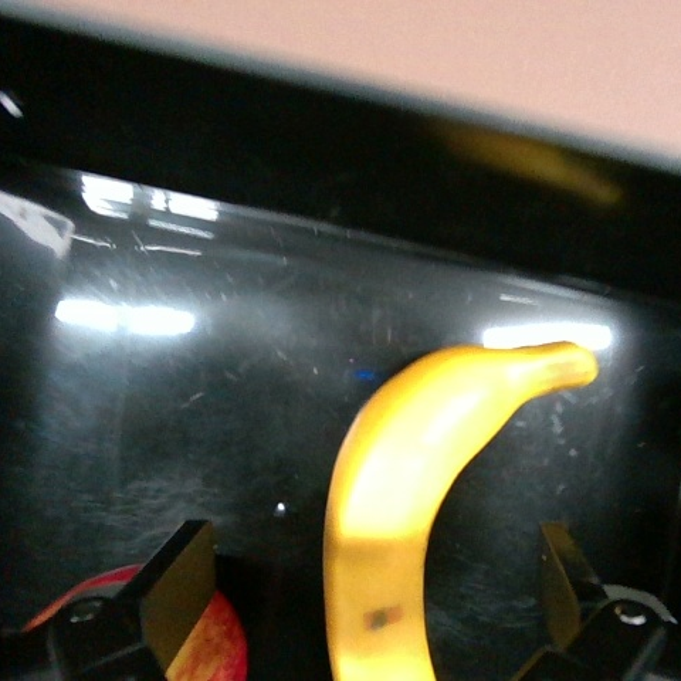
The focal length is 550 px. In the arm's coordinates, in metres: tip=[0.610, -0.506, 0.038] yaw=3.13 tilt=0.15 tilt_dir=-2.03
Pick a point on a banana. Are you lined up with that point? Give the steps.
Banana: at (406, 468)
Going straight down, the gripper lands at: (375, 554)
Offset right in the image ≈ 0.010 m
Offset up in the image ≈ 0.025 m
Image right, in the arm's axes = (cos(yaw), sin(yaw)) = (cos(3.13), sin(3.13)) = (-1.000, 0.012)
Image up, in the arm's axes = (-sin(yaw), cos(yaw)) = (-0.012, -1.000)
Move = offset right * image right + offset up * image up = 0.010 * (-1.000, 0.012) + 0.025 * (-0.012, -1.000) = (-0.010, -0.025) m
Goal = tip + move = (0.610, -0.506) + (-0.010, -0.025) = (0.600, -0.531) m
Distance to move = sqrt((-0.010)^2 + (-0.025)^2) = 0.027 m
Lined up (within 0.02 m)? 0.027 >= 0.02, so no
